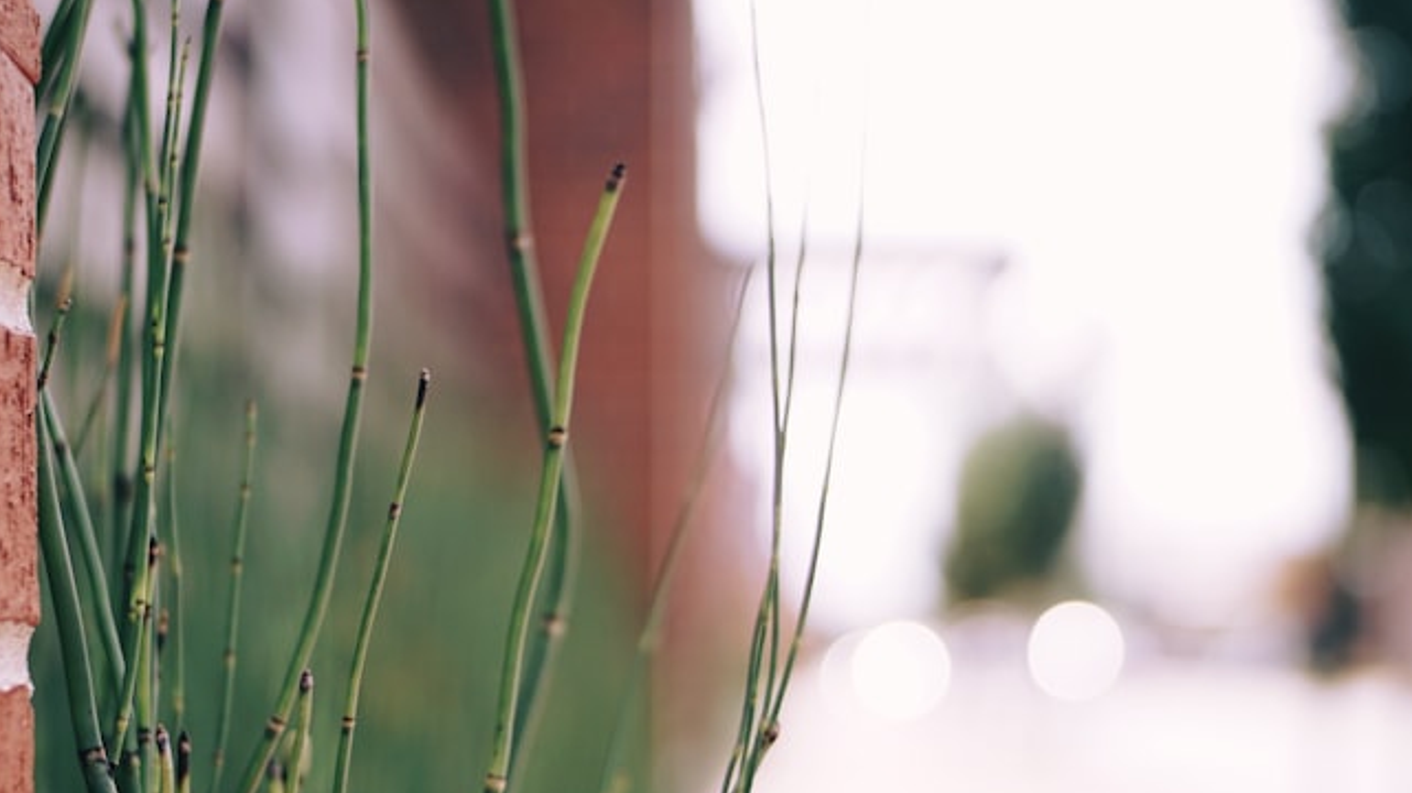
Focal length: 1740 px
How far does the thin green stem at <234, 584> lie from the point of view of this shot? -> 0.361 meters
